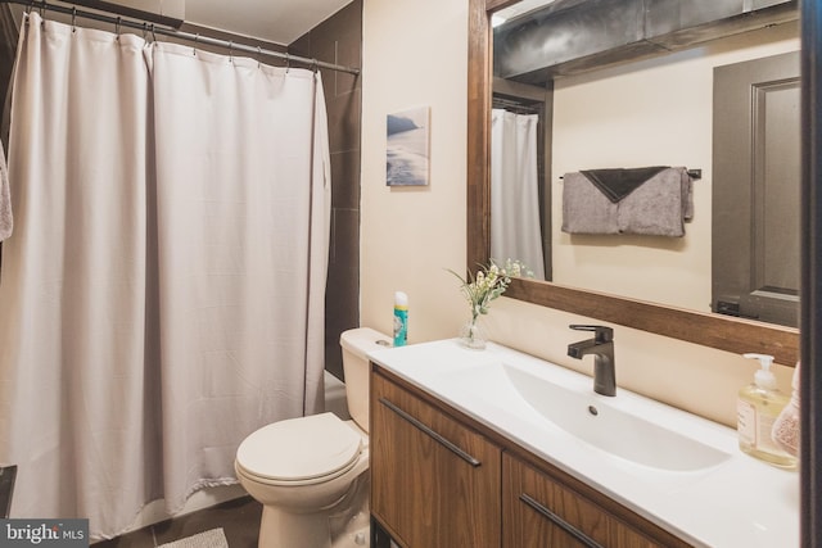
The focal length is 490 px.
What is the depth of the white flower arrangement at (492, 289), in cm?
159.7
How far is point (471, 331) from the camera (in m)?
1.608
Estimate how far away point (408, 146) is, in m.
2.035
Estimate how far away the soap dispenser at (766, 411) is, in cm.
92.4
